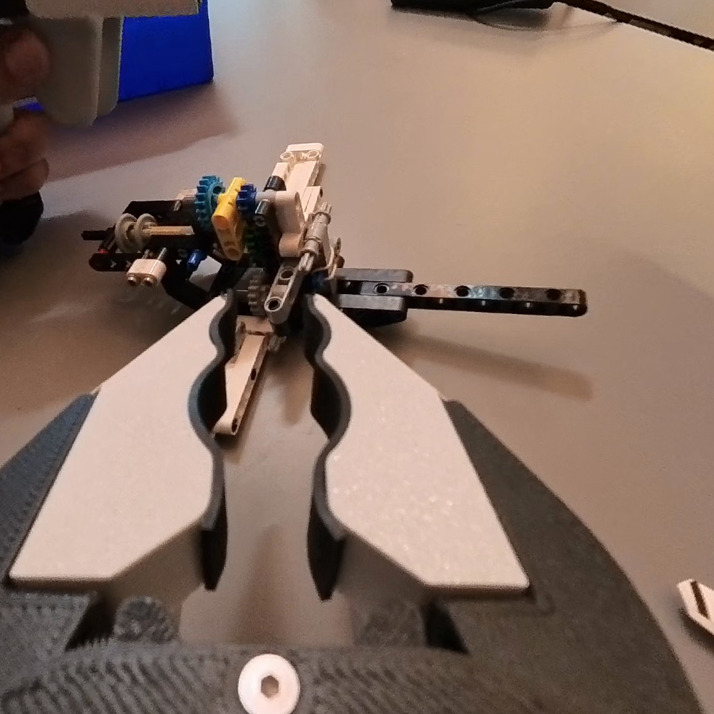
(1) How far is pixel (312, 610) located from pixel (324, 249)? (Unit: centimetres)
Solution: 13
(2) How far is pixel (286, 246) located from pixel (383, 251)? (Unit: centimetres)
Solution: 8
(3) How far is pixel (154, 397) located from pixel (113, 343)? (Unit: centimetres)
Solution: 15
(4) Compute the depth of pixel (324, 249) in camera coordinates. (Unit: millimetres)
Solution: 198
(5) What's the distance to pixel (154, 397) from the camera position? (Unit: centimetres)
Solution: 9
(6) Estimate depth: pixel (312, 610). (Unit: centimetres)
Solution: 16
